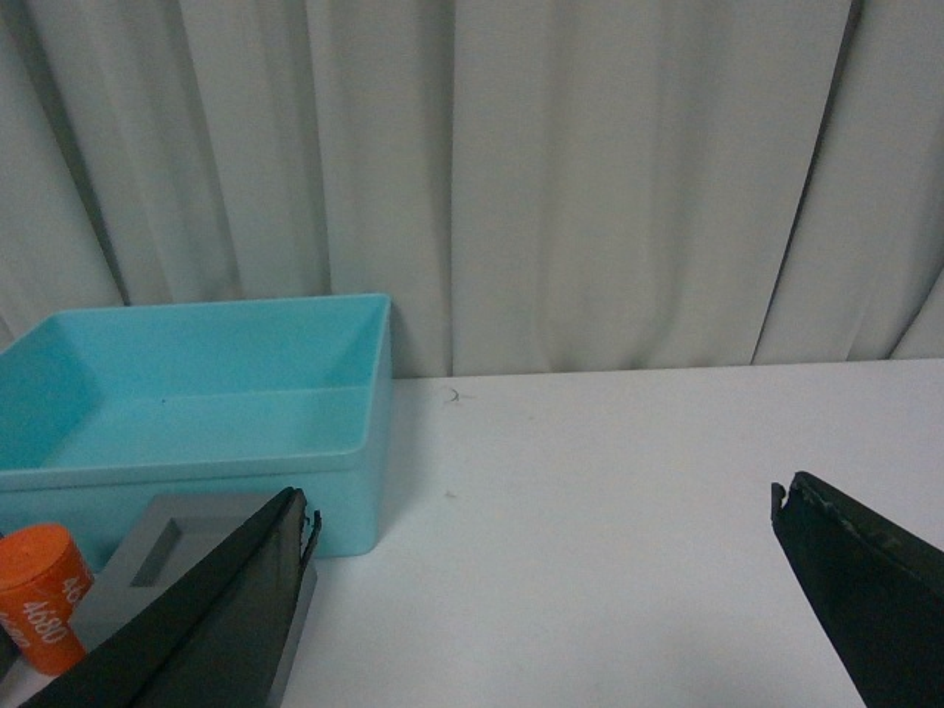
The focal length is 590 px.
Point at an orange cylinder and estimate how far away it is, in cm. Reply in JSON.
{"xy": [44, 571], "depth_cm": 31.5}
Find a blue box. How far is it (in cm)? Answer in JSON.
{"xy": [133, 404], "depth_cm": 58.4}
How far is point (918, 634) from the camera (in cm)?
7.3
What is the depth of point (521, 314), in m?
0.580
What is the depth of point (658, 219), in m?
0.540
